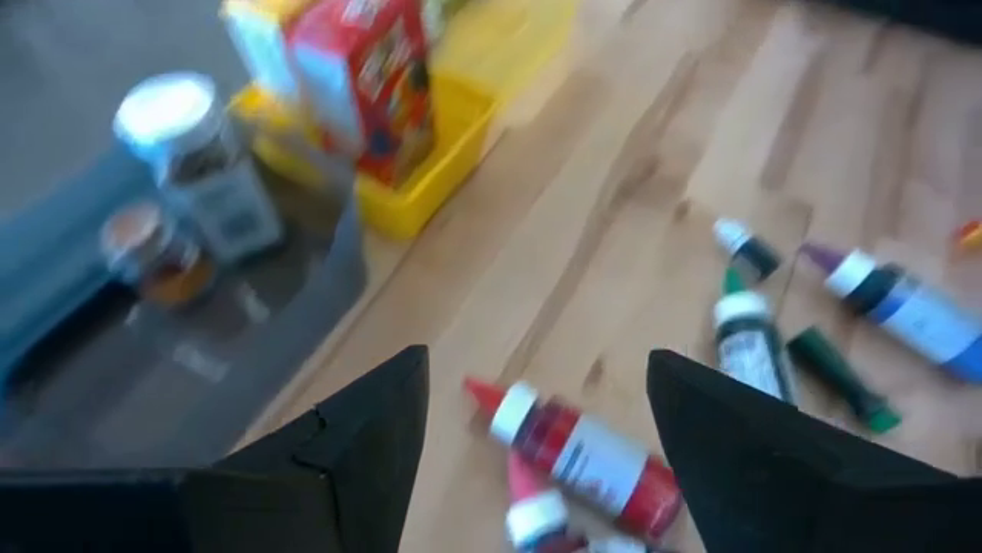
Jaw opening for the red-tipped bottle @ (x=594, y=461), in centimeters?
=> 3.3 cm
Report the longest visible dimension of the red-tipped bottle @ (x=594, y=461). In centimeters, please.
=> 11.6 cm
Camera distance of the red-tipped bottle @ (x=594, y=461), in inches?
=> 9.1 in
